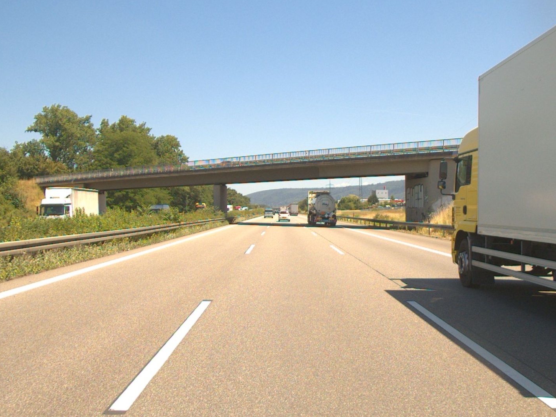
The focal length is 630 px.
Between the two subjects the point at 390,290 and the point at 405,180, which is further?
the point at 405,180

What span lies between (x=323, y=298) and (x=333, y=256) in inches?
415

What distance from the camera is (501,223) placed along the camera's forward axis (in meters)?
10.9

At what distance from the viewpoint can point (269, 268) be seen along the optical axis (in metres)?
16.9

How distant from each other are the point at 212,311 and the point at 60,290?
12.8ft

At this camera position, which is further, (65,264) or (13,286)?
(65,264)

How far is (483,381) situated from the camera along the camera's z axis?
5703 mm

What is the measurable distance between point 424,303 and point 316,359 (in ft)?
14.8

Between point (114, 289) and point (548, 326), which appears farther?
point (114, 289)

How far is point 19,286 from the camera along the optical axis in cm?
1277

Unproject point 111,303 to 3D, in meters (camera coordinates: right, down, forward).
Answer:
(-2.71, 1.48, 10.46)

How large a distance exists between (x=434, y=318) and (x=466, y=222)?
15.2ft

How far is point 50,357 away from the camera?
660 cm

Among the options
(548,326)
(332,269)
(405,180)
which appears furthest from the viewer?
(405,180)

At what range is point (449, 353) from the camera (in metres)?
6.87

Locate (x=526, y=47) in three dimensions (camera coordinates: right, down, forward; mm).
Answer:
(3850, -2379, 9687)

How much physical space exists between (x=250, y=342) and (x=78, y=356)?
1.90 metres

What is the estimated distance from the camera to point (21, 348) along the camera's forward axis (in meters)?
7.07

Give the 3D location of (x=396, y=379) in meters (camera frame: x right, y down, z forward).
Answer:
(1.08, 1.47, 5.71)

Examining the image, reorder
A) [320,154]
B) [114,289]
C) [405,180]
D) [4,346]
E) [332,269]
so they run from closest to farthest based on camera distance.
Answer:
[4,346]
[114,289]
[332,269]
[320,154]
[405,180]

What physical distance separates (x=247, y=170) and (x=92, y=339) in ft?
207

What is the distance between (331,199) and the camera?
6532 centimetres

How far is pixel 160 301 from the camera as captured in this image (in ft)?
35.2
